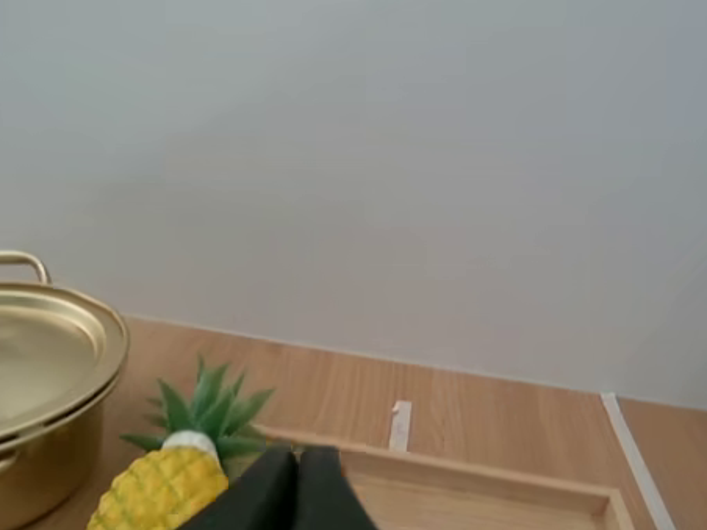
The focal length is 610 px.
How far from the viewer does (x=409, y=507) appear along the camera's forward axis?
1.080ft

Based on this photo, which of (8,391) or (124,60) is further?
(124,60)

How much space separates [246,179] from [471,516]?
0.950ft

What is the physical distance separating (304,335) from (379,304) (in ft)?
0.233

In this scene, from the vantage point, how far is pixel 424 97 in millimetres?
427

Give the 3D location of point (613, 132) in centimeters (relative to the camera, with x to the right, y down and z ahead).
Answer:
(17.8, -9.1, 41.6)

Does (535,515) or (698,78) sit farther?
(698,78)

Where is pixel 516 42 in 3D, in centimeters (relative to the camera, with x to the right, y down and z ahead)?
(10.8, -14.6, 40.5)

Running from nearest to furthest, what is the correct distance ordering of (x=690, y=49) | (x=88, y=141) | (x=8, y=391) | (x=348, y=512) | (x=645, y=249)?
(x=348, y=512), (x=8, y=391), (x=690, y=49), (x=645, y=249), (x=88, y=141)

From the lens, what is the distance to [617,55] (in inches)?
15.69

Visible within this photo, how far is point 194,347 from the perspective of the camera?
48.9 cm

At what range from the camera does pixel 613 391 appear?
1.590 ft

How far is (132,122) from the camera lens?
1.529 ft

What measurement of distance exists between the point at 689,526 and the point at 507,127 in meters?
0.282

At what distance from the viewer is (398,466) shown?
0.347 m

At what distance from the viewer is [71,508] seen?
1.038 feet

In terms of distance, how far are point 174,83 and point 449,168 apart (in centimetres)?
20.8

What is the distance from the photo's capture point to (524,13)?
15.68 inches

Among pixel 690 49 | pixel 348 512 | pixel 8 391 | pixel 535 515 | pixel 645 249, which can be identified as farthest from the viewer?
pixel 645 249

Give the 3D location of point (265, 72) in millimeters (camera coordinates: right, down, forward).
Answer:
(-62, -135, 438)

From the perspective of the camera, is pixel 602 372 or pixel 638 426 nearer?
pixel 638 426

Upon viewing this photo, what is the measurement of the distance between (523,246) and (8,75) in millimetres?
406

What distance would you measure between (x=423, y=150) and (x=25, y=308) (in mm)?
281
